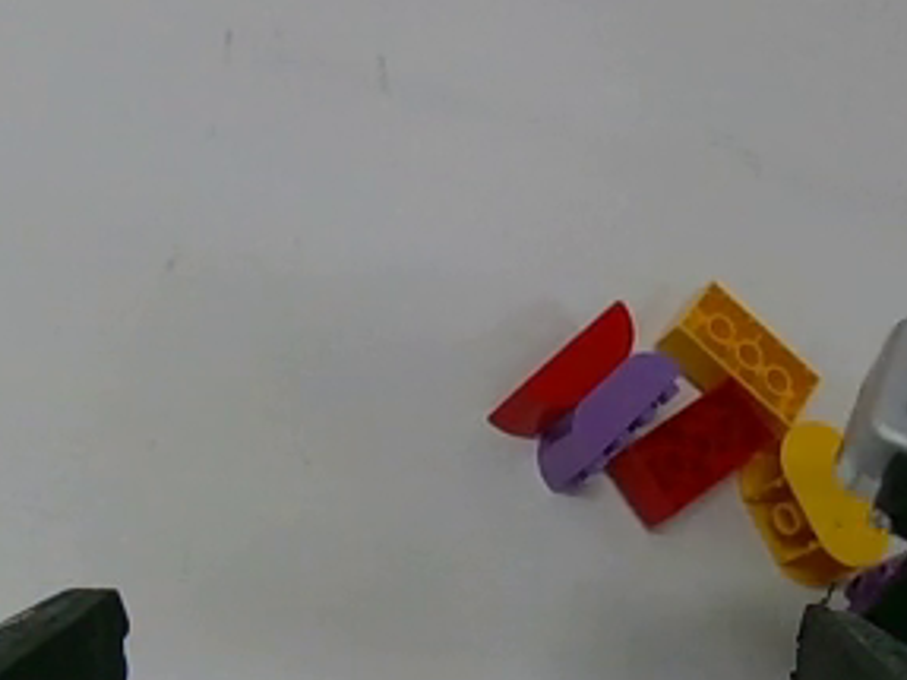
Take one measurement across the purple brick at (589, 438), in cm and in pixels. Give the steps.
Physical span ~ 6.9 cm
Endpoints: (544, 481), (673, 359)
Apparent span = sqrt((673 - 544)**2 + (481 - 359)**2) = 178 px
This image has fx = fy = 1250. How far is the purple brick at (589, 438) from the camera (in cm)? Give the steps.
Depth = focal length * physical span / apparent span = 1250 * 6.9 / 178 = 48.5 cm
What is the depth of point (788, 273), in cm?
56.5
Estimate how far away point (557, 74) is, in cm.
54.8
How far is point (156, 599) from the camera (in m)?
0.406
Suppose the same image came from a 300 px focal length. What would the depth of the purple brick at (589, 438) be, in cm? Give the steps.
Depth = focal length * physical span / apparent span = 300 * 6.9 / 178 = 11.6 cm
